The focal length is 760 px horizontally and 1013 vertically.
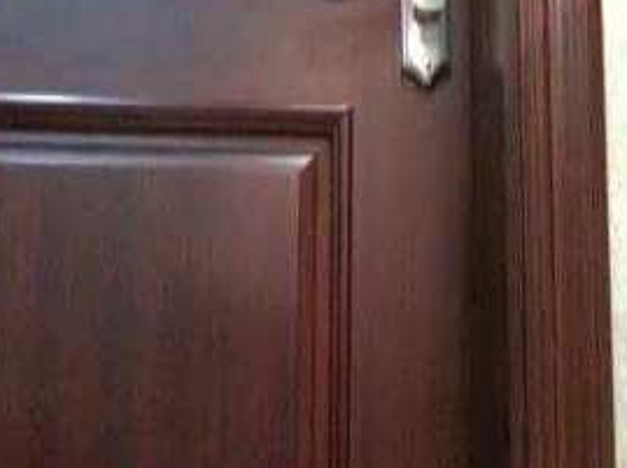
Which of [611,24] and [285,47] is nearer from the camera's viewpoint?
[611,24]

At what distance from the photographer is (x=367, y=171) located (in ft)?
2.301

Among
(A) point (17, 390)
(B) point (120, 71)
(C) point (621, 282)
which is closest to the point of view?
(C) point (621, 282)

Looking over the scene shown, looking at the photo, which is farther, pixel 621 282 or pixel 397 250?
pixel 397 250

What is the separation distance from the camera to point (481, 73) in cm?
69.0

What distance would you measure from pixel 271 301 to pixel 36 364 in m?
0.211

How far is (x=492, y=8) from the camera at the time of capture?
26.46 inches

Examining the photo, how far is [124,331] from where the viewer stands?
66.9 cm

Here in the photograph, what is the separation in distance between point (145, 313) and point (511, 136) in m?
0.332

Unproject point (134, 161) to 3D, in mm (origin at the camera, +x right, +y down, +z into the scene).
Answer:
(-161, -48, 695)

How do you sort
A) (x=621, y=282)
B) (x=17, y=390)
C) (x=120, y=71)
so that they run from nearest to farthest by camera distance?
(x=621, y=282) → (x=17, y=390) → (x=120, y=71)

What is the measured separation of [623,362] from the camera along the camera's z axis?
583 millimetres

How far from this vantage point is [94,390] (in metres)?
0.660

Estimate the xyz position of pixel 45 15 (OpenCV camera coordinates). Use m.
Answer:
(-0.244, -0.148, 0.713)

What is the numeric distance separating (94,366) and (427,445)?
29.8 cm

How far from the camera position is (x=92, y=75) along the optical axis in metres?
0.706

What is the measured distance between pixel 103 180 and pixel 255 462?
0.233 metres

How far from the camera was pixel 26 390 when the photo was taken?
656mm

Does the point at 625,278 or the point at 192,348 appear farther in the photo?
the point at 192,348

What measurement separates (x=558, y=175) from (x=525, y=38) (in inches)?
3.52

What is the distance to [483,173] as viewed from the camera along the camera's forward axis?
672mm

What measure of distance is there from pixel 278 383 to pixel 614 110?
326 mm

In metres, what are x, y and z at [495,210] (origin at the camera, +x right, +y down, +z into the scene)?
(0.152, -0.014, 0.639)
